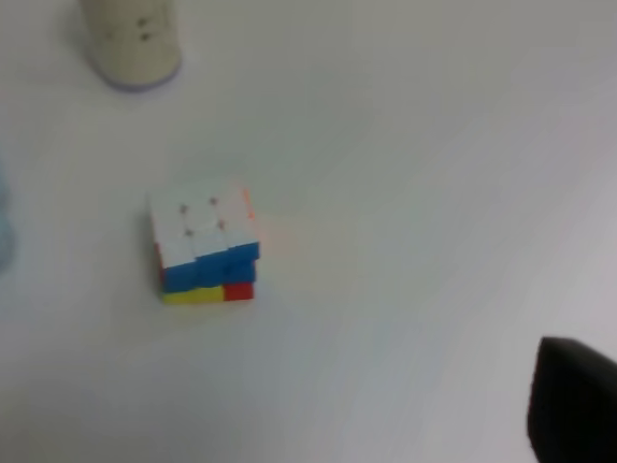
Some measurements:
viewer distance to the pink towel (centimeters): not found
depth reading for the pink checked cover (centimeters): pink checked cover not found
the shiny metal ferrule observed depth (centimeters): not found
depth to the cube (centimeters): 40.7
